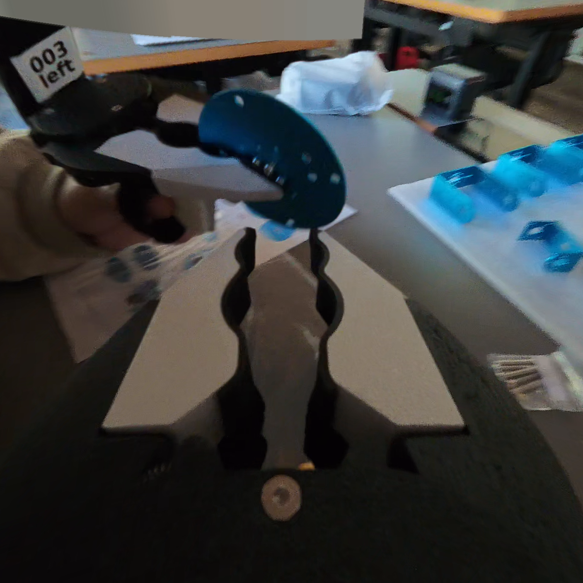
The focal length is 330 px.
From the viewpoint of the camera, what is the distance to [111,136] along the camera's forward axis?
18.4cm

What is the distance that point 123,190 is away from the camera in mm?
180

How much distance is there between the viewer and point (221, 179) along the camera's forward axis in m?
0.16

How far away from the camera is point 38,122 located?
0.600ft

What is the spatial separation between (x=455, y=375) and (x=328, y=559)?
0.147 ft

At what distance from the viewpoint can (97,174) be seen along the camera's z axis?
0.16m

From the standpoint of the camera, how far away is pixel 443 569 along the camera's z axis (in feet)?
0.15

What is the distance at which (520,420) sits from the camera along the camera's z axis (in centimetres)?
6.7

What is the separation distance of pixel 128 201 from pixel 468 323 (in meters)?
0.25

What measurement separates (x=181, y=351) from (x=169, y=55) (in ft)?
3.33

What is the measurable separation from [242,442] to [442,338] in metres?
0.16

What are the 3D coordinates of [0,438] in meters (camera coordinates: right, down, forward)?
(-0.179, 0.089, 0.211)

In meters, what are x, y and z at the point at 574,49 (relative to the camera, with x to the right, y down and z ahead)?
(2.815, -2.429, 3.171)

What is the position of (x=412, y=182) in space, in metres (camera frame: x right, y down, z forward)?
(0.145, -0.135, 0.394)

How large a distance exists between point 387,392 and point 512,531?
0.03m

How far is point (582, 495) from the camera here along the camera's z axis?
0.19 meters

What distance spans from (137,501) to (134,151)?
0.17 metres

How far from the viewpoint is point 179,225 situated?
203 mm
